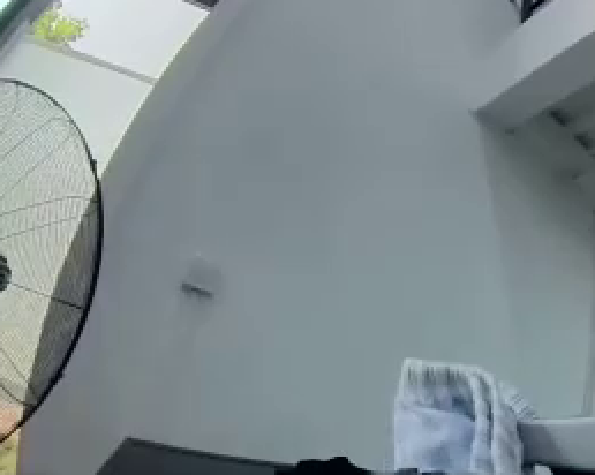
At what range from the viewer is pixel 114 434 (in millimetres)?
869

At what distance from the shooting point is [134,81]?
1.52 metres

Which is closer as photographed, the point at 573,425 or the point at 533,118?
the point at 573,425

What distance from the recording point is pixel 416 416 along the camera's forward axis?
195 mm

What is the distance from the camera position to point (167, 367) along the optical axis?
0.95 m

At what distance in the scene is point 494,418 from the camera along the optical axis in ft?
0.53

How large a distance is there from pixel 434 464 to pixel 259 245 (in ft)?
3.16

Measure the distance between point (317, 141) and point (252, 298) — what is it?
1.902 ft

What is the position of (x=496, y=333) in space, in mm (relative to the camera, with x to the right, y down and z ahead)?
(823, 392, 1251)

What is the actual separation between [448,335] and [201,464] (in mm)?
974

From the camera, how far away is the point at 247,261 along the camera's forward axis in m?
1.08

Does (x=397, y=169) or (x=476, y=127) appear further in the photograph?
(x=476, y=127)

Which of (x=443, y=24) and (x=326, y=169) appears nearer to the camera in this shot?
(x=326, y=169)

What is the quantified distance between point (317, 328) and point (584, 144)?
192.6 centimetres

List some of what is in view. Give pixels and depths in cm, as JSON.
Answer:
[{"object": "cloth", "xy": [457, 411], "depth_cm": 18.3}]

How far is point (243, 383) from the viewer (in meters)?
0.98

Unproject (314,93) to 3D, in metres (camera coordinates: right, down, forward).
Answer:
(0.045, -0.530, 1.296)

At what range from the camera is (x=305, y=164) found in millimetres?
1214
